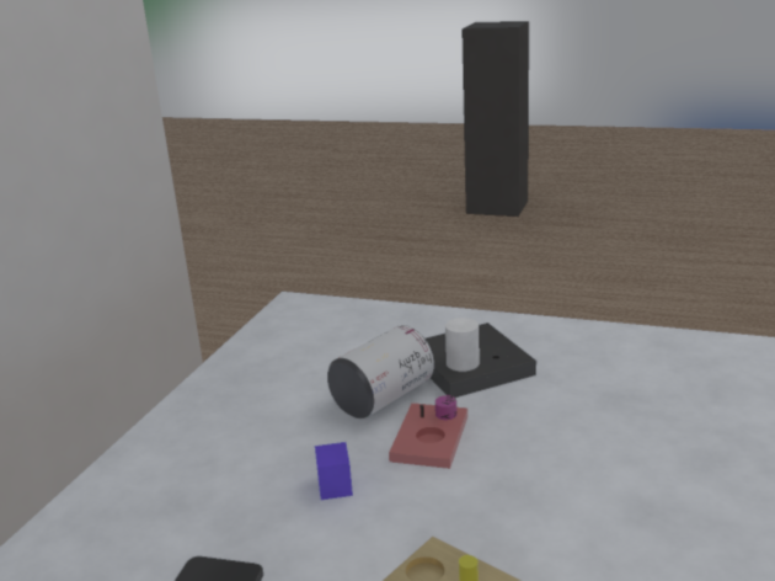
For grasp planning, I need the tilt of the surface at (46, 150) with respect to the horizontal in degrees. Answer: 90°
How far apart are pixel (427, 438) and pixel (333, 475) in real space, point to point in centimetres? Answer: 13.1 cm
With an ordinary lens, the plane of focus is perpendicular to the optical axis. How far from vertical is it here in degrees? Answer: 24°
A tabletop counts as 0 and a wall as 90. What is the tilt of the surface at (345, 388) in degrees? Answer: 90°
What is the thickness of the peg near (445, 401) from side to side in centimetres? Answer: 2.4 cm
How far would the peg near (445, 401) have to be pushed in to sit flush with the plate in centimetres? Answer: 1.7 cm
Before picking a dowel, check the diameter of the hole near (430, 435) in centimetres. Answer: 3.1 cm
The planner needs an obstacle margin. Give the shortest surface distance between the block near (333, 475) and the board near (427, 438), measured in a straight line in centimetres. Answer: 4.4 cm
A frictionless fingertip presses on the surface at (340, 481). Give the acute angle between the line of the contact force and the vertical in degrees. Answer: 90°
